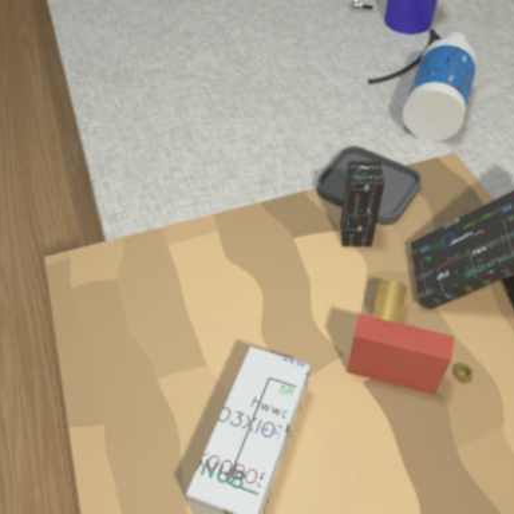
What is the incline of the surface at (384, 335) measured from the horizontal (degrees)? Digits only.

1

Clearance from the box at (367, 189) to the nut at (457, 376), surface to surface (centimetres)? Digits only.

14.2

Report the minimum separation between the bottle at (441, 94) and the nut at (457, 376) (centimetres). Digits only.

28.4

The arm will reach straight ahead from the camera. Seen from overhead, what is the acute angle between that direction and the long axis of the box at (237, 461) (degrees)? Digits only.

22

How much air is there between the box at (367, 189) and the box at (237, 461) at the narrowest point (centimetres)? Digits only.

15.3

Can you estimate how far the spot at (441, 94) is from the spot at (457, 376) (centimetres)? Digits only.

30.6

